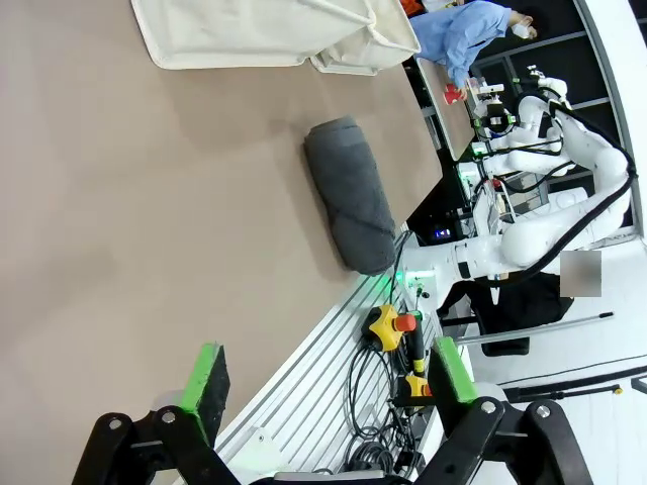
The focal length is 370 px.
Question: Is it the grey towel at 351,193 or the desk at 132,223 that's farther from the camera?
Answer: The grey towel.

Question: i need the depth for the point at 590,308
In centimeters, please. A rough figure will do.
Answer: Roughly 258 centimeters.

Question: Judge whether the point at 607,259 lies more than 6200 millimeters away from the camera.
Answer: Nope.

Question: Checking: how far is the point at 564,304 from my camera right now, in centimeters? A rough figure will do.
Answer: Roughly 204 centimeters.

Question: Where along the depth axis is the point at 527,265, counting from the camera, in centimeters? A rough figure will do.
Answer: Roughly 79 centimeters.

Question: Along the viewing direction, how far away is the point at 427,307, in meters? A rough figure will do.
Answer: Roughly 1.01 meters.

